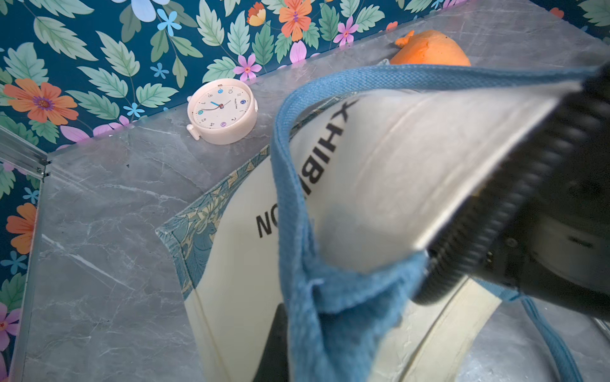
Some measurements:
[request] Relative to the orange plush toy, is the camera's pointing error a leftward one?
[reply] yes
[request] To crop this photo so the orange plush toy is cut out but the clock stays in, which side should be trimmed: right or left?
[reply] right
